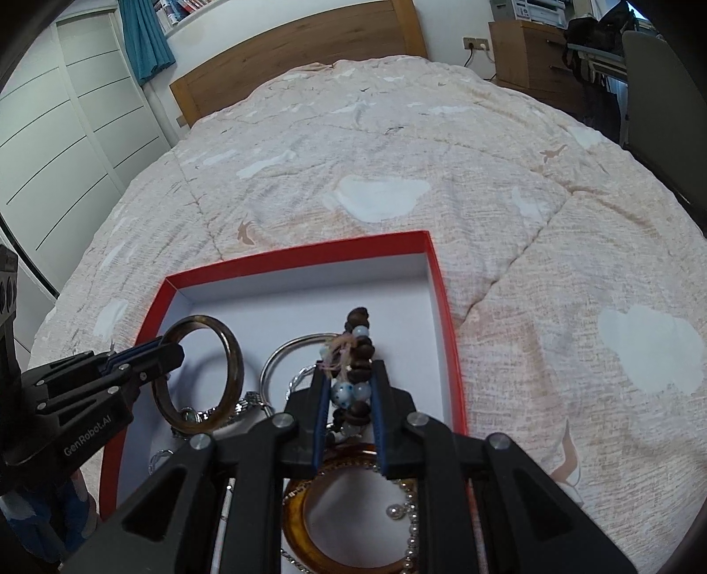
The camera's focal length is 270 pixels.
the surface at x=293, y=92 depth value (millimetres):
858
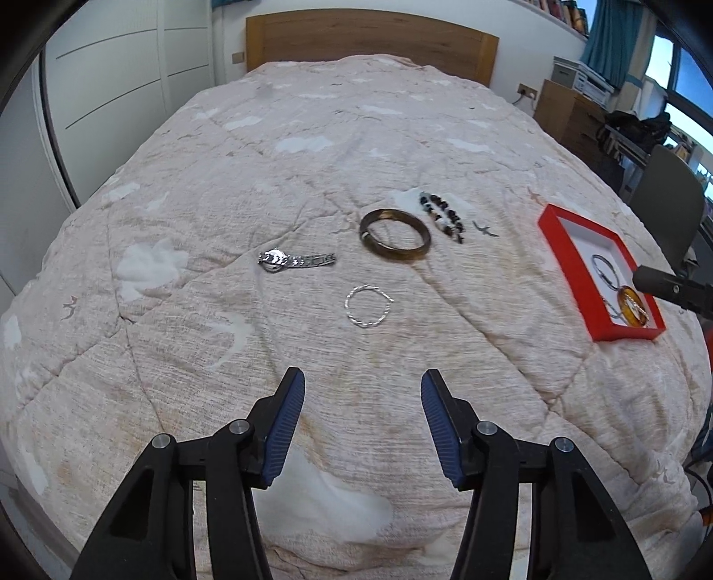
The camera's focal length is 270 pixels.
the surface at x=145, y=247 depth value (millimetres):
241
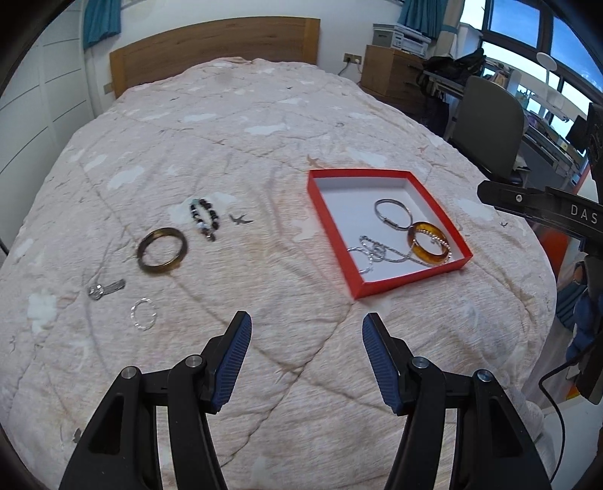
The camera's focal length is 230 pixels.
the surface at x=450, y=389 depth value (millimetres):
58
